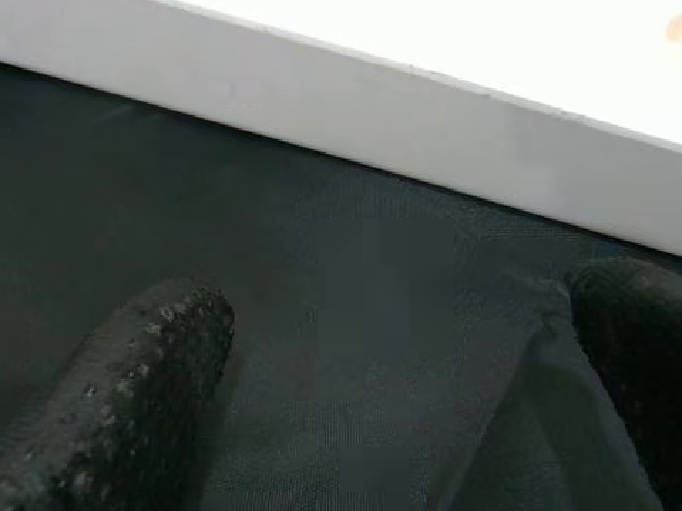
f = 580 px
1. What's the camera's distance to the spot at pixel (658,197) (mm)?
around 135 millimetres
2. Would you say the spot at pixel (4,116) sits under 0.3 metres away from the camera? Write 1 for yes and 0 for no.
1
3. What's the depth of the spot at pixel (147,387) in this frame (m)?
around 0.067 metres
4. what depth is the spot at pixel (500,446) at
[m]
around 0.114 metres
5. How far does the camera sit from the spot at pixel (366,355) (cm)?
around 12.2 centimetres
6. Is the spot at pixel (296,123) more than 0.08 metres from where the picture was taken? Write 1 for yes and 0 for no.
1
